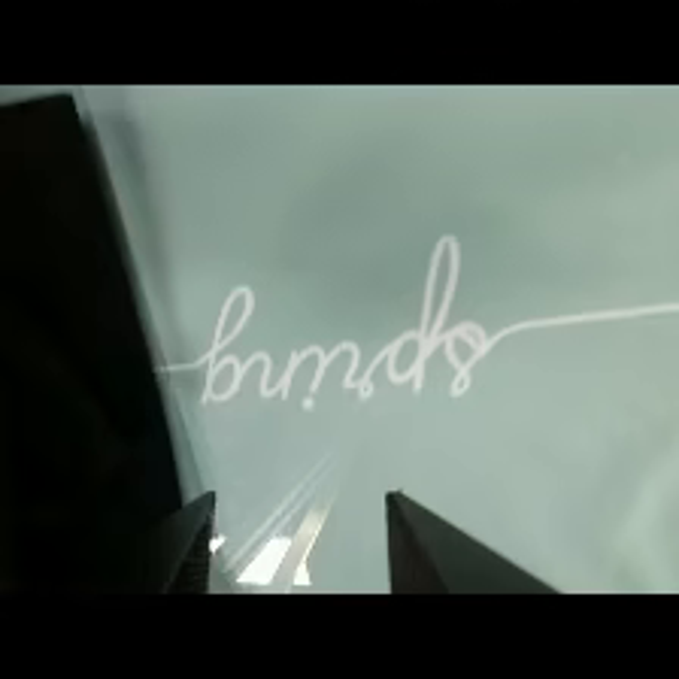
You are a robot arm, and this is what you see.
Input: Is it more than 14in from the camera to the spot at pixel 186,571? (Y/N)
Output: N
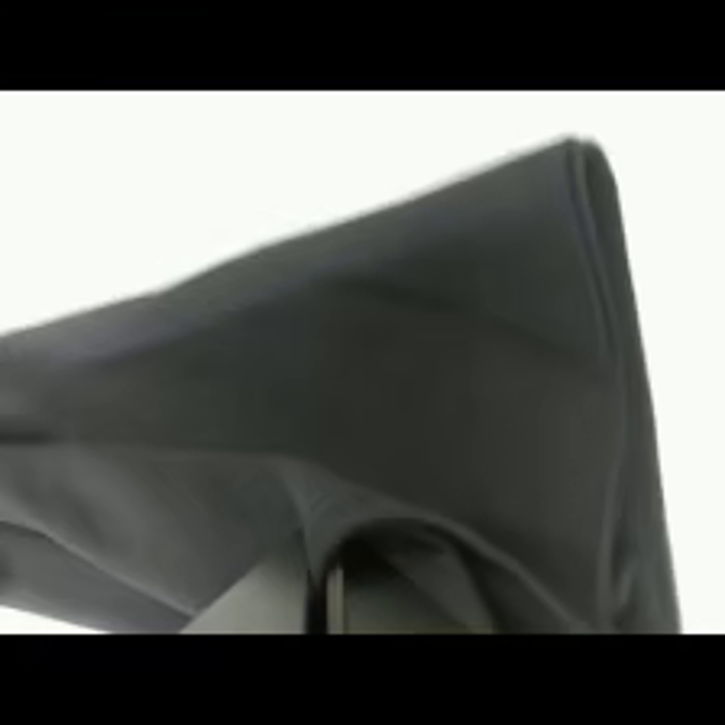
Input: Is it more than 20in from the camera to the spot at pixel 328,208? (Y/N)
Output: N
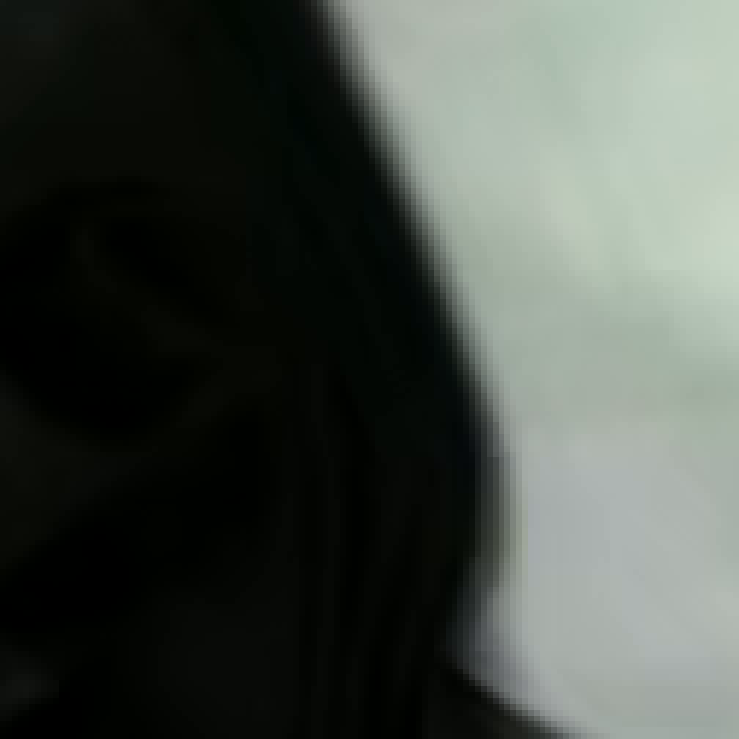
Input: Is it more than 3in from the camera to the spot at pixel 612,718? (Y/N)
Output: Y
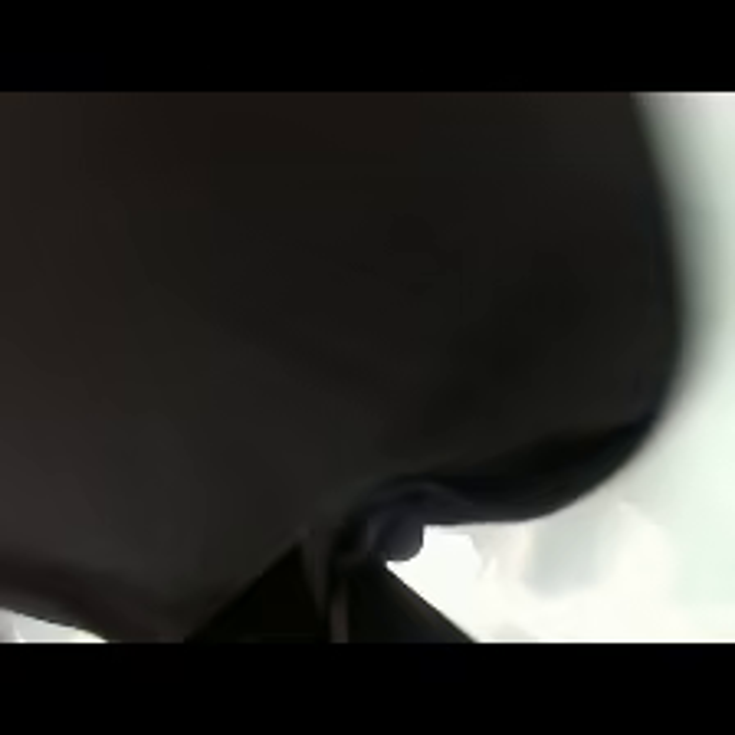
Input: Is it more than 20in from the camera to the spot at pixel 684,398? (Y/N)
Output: N
